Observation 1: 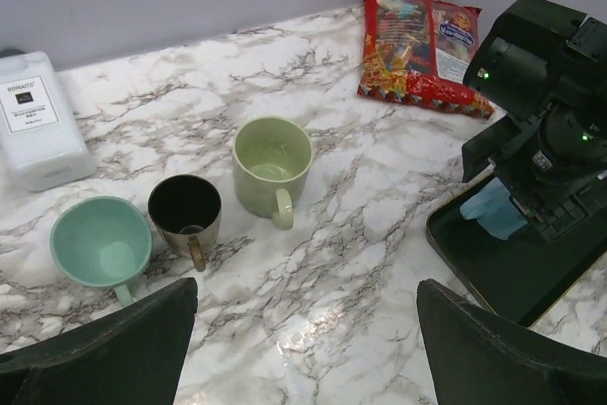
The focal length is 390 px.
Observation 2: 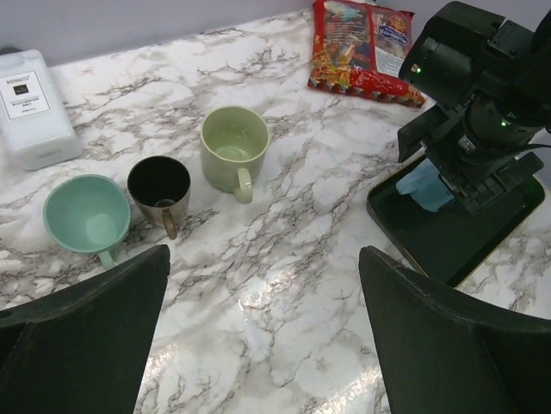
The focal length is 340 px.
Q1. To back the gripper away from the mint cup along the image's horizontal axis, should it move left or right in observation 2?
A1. right

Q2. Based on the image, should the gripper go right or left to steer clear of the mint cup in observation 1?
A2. right

